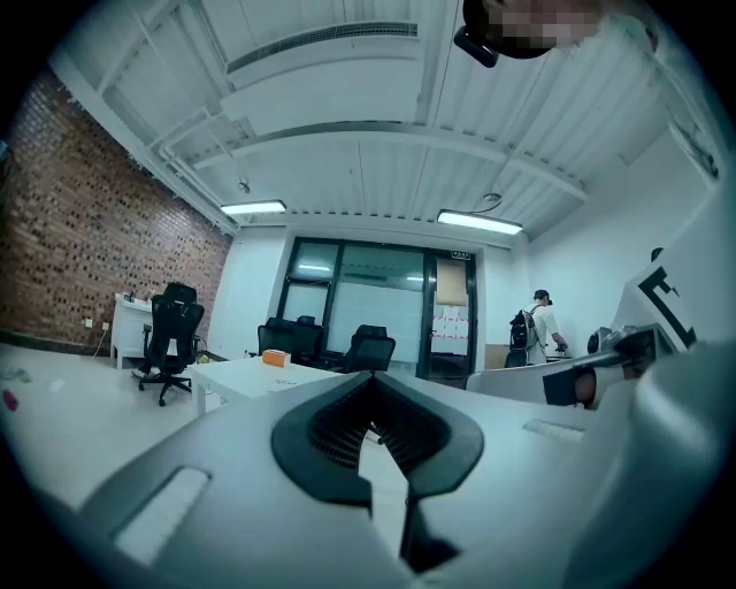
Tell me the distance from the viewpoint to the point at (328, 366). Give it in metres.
2.06 meters from the camera.
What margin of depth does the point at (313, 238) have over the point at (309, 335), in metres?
The point at (313, 238) is 0.65 meters farther back.
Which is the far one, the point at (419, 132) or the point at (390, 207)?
That's the point at (390, 207).
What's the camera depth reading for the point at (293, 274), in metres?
Depth: 3.03 meters.
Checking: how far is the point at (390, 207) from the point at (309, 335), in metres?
Estimated: 2.32 meters.
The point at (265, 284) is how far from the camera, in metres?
About 2.68 meters.
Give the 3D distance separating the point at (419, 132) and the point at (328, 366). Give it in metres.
They're about 2.70 meters apart.
